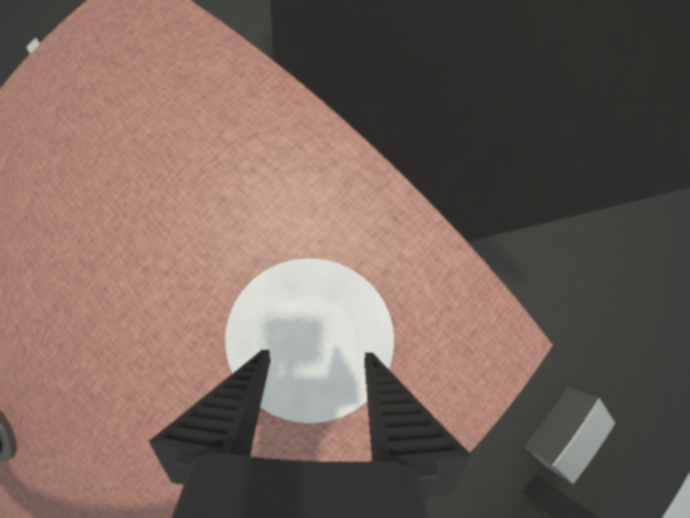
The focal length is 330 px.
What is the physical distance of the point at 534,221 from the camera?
0.694 metres

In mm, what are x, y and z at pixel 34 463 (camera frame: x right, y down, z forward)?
(-446, 293, 253)

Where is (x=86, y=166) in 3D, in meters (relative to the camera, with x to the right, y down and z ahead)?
(-0.310, -0.111, 0.300)

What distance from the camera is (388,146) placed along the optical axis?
0.949 m

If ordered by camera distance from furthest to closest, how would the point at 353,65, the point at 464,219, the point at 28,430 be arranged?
the point at 464,219 > the point at 353,65 > the point at 28,430

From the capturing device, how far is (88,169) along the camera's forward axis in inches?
11.83

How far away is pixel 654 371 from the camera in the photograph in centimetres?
147.3

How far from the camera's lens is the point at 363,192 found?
0.346 metres

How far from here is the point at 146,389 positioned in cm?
29.7

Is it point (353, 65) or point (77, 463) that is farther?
point (353, 65)

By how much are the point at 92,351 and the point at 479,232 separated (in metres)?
0.971

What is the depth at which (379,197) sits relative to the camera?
1.143ft

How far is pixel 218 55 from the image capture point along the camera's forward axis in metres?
0.332

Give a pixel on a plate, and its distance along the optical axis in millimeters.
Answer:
(310,337), 324 millimeters

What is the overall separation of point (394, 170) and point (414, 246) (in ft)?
0.283

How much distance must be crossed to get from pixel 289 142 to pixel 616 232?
6.476ft

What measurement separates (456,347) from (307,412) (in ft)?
0.583

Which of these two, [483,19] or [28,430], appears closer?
[28,430]
